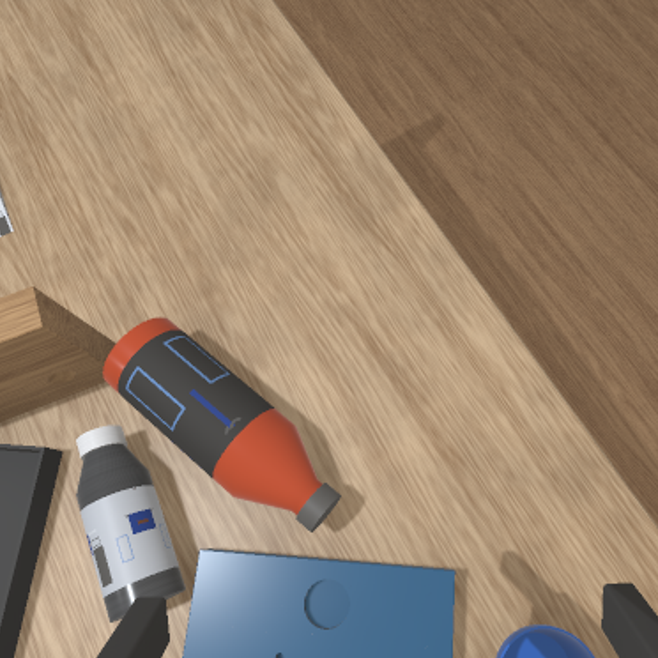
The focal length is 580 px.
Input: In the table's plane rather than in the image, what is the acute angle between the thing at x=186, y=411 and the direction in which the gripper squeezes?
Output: 41 degrees.
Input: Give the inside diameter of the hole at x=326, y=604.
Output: 29 mm.
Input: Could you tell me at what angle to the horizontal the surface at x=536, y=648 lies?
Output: 0 degrees.
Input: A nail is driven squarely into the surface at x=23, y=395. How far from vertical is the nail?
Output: 90 degrees.
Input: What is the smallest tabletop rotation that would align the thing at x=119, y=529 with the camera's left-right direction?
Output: 67 degrees.
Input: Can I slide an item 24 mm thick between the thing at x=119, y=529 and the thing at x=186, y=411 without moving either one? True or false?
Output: False.
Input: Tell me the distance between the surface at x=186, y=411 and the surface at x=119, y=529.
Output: 83 mm.
